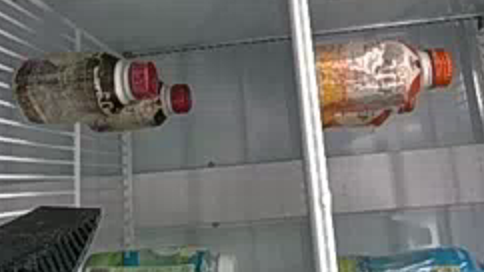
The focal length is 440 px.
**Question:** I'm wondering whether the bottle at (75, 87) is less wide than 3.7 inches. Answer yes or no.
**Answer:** yes

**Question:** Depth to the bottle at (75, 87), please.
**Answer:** ~40.3 centimetres

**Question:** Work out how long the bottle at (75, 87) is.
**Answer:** ~13.0 centimetres

